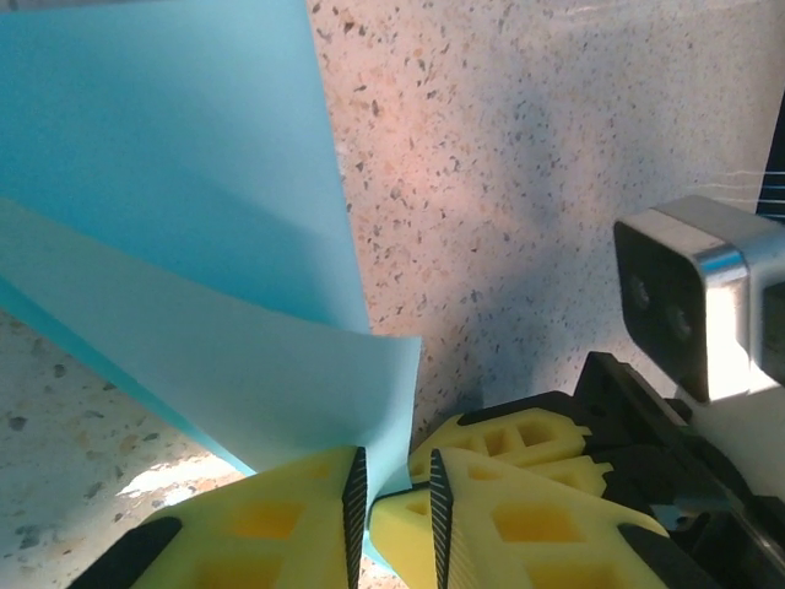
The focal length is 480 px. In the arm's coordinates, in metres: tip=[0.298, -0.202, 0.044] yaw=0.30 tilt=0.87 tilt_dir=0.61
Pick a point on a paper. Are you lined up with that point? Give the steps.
Paper: pixel (238, 374)
Spot straight below the gripper: (318, 425)
Gap right in the picture ≈ -0.017 m
Gap up in the picture ≈ 0.017 m
Picture right, in the arm's axes = (cos(yaw), sin(yaw)) = (cos(0.30), sin(0.30)) = (0.955, 0.296)
Picture up, in the arm's axes = (-sin(yaw), cos(yaw)) = (-0.296, 0.955)
Move = gap right · picture right + gap up · picture up = -0.017 · (0.955, 0.296) + 0.017 · (-0.296, 0.955) = (-0.021, 0.011) m
Goal = tip + move = (0.298, -0.202) + (-0.021, 0.011) = (0.277, -0.191) m
Length of the move = √((-0.021)² + 0.011²) = 0.024 m
Lined up (within 0.02 m)? 0.024 ≥ 0.02, so no
